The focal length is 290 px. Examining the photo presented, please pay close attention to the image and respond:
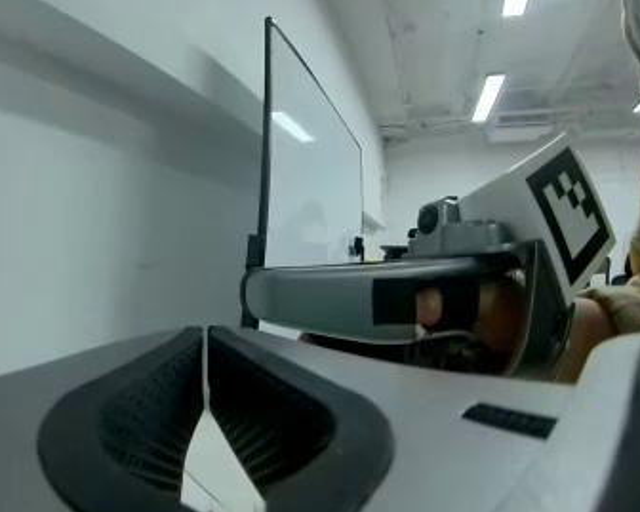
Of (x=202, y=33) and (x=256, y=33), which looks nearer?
(x=202, y=33)

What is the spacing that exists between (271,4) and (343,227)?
0.929 metres

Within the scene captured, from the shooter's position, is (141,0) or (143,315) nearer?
(141,0)

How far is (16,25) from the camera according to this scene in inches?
6.99

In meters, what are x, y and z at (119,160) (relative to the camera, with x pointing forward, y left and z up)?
(0.484, 0.419, 0.196)

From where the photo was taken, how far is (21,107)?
262 millimetres

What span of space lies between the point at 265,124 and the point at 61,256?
0.514 m

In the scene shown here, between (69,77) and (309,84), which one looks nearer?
(69,77)

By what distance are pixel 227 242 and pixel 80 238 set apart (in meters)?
0.507

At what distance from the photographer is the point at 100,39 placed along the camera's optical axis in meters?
0.280

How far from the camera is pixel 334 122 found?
1.081 meters

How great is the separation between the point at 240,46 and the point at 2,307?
2.822ft

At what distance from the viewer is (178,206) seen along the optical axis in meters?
0.680

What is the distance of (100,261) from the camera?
0.484 meters

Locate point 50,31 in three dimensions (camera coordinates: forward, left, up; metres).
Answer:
(0.222, 0.395, 0.350)

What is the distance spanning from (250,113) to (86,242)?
556mm

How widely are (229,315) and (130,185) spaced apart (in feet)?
1.936

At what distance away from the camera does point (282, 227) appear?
67.3 cm

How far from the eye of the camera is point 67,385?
0.055 m

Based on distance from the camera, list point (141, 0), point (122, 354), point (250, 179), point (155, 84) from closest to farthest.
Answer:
point (122, 354)
point (141, 0)
point (155, 84)
point (250, 179)

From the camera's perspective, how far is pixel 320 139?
928mm

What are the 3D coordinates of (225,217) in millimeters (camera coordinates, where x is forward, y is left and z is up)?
(884, 295, 118)

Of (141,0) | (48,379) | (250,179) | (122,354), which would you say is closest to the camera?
(48,379)
